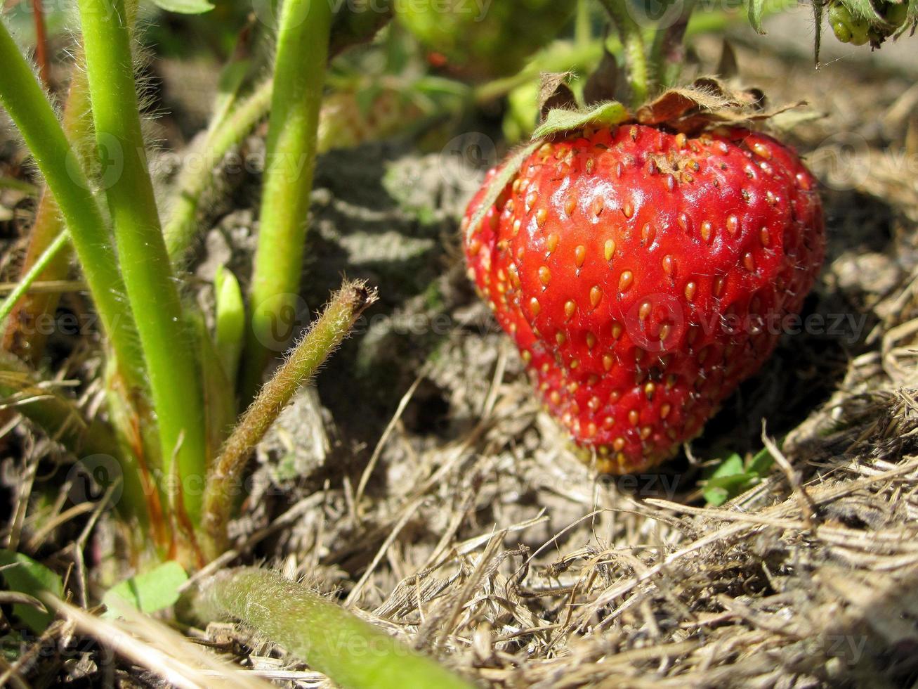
What would a ruler say the strawberry calyx is, lengthwise?
A ruler laid along the strawberry calyx would read about 0.031 metres.
0.05 metres of clearance, enough for the red strawberry at (647, 276)?
yes
Length of the green plant stem at (275, 405)?
The overall length of the green plant stem at (275, 405) works out to 0.027 metres.
Depth estimate for the green plant stem at (275, 405), please.
The distance between the camera and the green plant stem at (275, 405) comes out to 0.086 metres.
